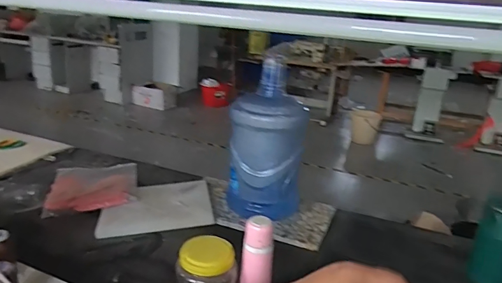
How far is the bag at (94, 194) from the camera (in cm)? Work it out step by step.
Edges: (47, 194), (137, 180)
Actual size ≈ 33.7 cm
Apparent size = √((137 - 47)² + (194 - 180)²) = 91 px
Focal length ≈ 410 px
Distance = focal length · actual size / apparent size = 410 · 33.7 / 91 = 151.8 cm
